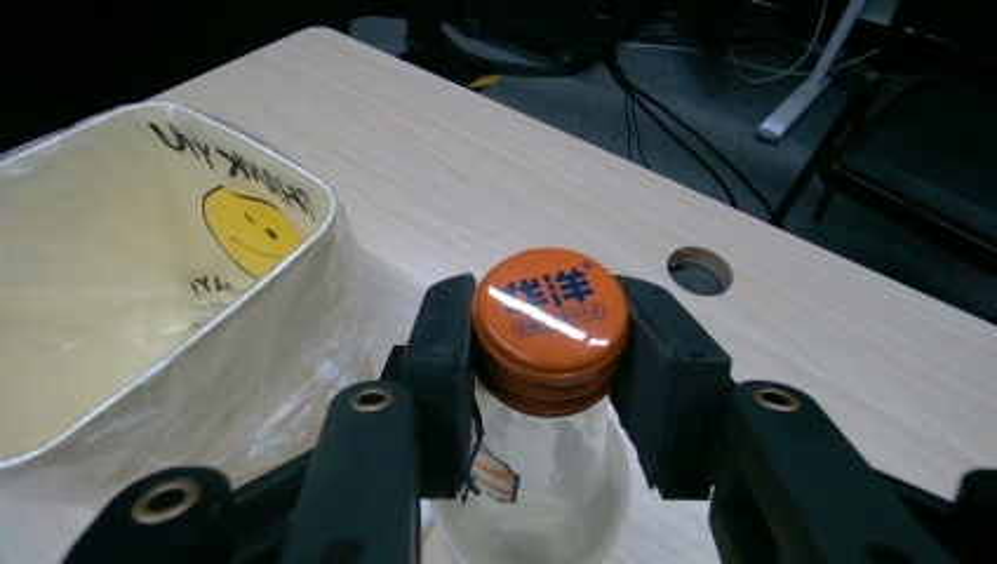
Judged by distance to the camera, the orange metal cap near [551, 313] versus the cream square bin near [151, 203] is closer.
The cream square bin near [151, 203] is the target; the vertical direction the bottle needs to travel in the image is up.
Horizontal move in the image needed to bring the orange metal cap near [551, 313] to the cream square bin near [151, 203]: left.
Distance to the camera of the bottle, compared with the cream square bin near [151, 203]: closer.
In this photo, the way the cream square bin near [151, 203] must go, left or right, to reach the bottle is right.
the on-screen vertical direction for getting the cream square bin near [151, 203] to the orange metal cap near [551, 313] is down
